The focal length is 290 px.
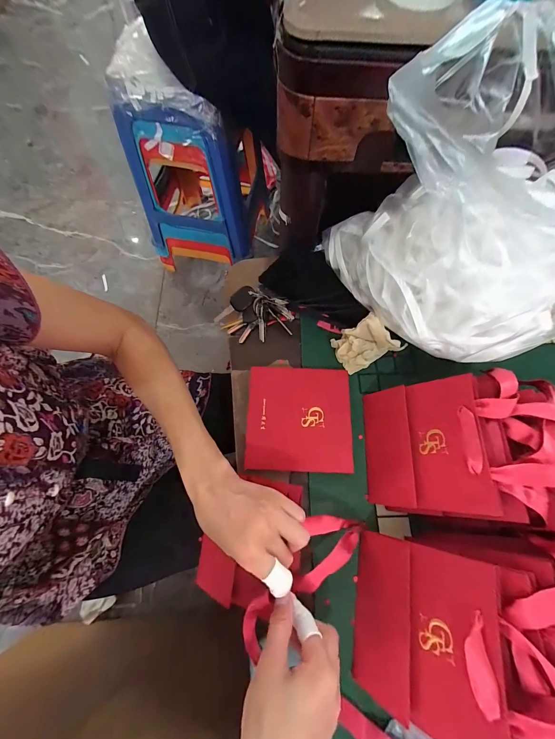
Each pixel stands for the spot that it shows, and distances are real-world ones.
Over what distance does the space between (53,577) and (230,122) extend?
1085mm

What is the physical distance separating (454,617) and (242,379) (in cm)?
33.7

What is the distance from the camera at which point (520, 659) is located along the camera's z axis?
222 mm

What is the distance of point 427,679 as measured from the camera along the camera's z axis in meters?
0.253

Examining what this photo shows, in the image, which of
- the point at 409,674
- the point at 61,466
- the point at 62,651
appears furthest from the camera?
the point at 62,651

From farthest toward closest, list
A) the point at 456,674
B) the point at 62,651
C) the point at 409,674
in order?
1. the point at 62,651
2. the point at 409,674
3. the point at 456,674

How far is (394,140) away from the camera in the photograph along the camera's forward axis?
0.342 metres

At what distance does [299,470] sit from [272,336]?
0.657ft

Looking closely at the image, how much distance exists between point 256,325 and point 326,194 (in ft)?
0.728

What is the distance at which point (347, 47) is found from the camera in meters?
0.272

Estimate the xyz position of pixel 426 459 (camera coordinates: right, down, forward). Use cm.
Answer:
(16.8, 10.2, 32.3)

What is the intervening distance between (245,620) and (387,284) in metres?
0.400

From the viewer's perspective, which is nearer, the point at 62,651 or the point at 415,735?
the point at 415,735

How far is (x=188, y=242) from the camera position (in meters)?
0.956

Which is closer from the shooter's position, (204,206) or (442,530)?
(442,530)

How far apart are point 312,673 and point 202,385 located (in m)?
0.406

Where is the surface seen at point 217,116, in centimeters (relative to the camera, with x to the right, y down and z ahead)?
(-12.9, -54.1, 61.1)

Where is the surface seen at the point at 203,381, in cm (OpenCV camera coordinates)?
(-14.1, 2.3, 54.0)

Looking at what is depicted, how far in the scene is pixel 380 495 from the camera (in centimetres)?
34.9

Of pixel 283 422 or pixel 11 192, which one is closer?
pixel 283 422

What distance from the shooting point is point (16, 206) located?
117.5 cm

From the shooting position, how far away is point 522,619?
0.226 meters

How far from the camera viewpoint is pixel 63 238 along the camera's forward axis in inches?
45.91
